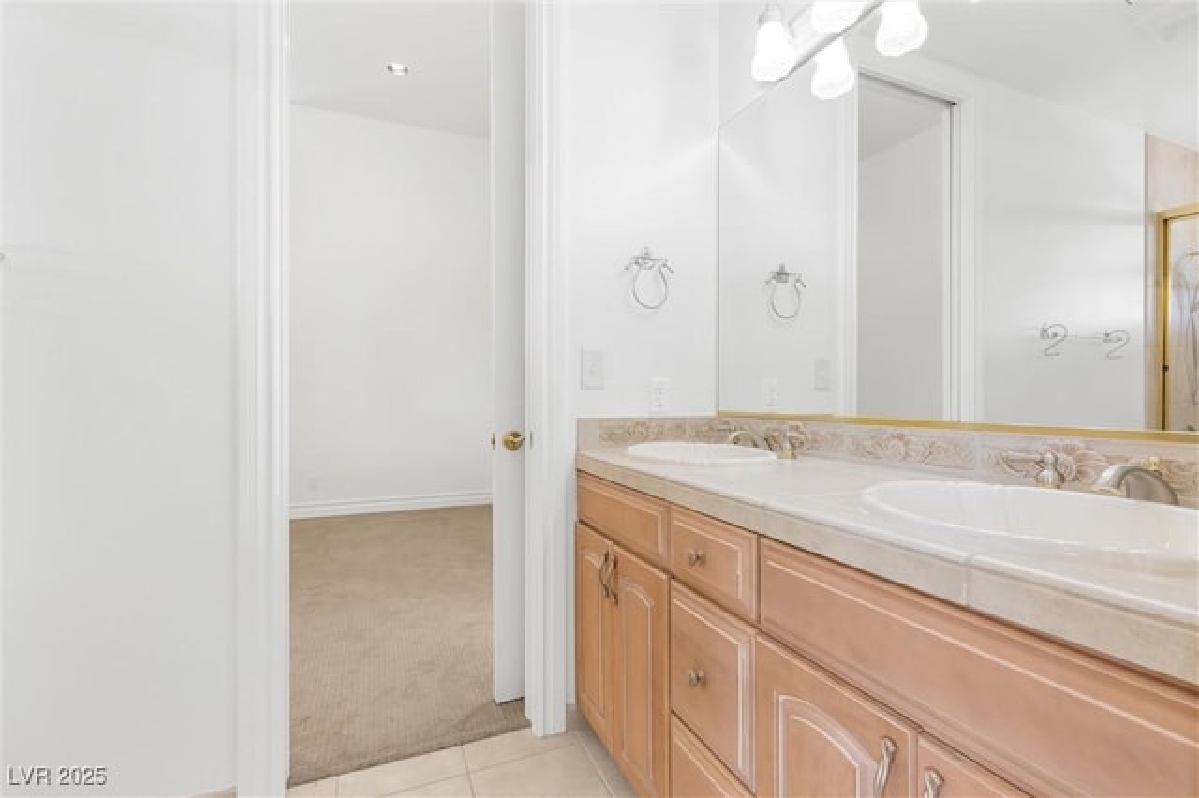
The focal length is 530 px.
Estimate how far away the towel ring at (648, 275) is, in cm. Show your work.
Edges: (648, 248), (649, 311)
Physical size ≈ 21.5 cm
Size in the image = √((649 - 648)² + (311 - 248)²) = 63 px
Distance = focal length × physical size / size in the image = 530 × 21.5 / 63 = 180.9 cm
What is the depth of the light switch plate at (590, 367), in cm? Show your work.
Edges: (592, 350), (592, 390)
Physical size ≈ 12.9 cm
Size in the image = 390 - 350 = 40 px
Distance = focal length × physical size / size in the image = 530 × 12.9 / 40 = 170.9 cm
